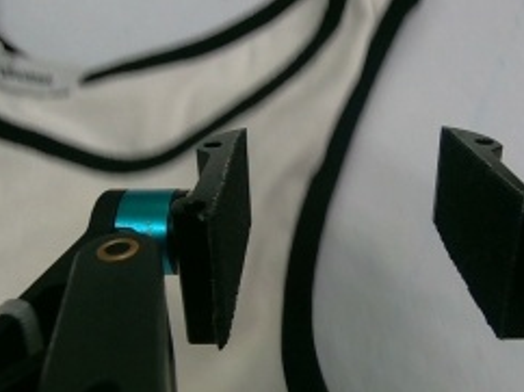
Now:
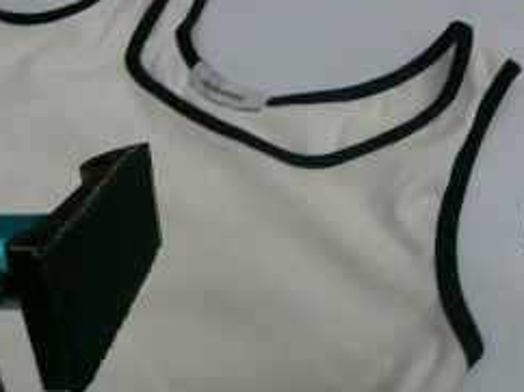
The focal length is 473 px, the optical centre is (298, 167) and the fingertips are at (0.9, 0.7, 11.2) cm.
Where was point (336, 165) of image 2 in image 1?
[174, 158]
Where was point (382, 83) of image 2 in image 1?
[245, 27]
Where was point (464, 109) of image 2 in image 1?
[350, 45]
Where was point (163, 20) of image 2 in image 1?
out of view
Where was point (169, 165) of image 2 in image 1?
out of view
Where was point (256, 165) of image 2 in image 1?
[57, 182]
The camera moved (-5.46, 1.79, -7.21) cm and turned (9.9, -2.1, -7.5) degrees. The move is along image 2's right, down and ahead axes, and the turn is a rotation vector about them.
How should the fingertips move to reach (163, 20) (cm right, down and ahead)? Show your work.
Same point in image 1: out of view, so can't triangulate
Depth ≈ 31.9 cm
Right of the camera = (x − centre x) × depth / focal length = (163 − 298) × 31.9 / 473 = -9.1 cm
Down from the camera = (y − centre y) × depth / focal length = (20 − 167) × 31.9 / 473 = -9.9 cm
Offset = (right, down, depth) − fingertips = (-9.1, -9.9, 31.9) − (0.9, 0.7, 11.2) = (-10.0, -10.6, 20.7) cm
Would the fingertips close on that exact spot? no
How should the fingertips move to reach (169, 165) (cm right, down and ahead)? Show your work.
Same point in image 1: out of view, so can't triangulate
Depth ≈ 24.4 cm
Right of the camera = (x − centre x) × depth / focal length = (169 − 298) × 24.4 / 473 = -6.7 cm
Down from the camera = (y − centre y) × depth / focal length = (165 − 167) × 24.4 / 473 = -0.1 cm
Offset = (right, down, depth) − fingertips = (-6.7, -0.1, 24.4) − (0.9, 0.7, 11.2) = (-7.6, -0.8, 13.2) cm
Would the fingertips close on that exact spot? no
